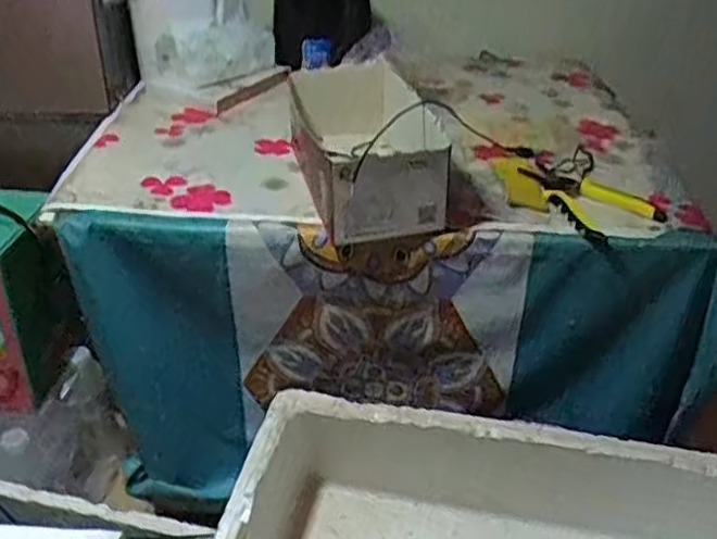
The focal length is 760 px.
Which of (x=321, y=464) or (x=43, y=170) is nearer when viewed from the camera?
(x=321, y=464)

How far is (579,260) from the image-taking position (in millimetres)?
794

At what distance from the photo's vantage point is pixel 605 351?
901 mm

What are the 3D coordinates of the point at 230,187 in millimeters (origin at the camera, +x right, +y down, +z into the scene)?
(-142, -91, 848)

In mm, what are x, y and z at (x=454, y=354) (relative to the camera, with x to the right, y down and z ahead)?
(110, 98, 874)

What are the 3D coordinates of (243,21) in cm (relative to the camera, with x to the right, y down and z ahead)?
(-16.1, -34.8, 107.0)

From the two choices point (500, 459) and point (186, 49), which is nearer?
point (500, 459)

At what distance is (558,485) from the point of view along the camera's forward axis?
2.657ft

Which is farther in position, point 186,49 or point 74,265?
point 186,49

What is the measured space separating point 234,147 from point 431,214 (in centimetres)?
29.8

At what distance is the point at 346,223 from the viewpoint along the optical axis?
0.750 metres

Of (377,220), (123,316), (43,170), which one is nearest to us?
(377,220)

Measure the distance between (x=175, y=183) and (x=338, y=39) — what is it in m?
0.349

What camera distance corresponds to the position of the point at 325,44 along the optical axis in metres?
1.065

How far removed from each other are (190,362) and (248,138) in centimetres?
28.9

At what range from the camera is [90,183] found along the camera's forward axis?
0.848 meters

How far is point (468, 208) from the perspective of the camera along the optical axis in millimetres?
820

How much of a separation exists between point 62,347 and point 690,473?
770 mm

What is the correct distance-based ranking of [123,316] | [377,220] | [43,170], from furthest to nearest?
1. [43,170]
2. [123,316]
3. [377,220]

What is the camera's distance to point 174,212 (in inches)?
31.14

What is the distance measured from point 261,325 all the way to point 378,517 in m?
0.261

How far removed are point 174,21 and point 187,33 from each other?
0.022m

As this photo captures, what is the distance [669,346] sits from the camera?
0.896 m
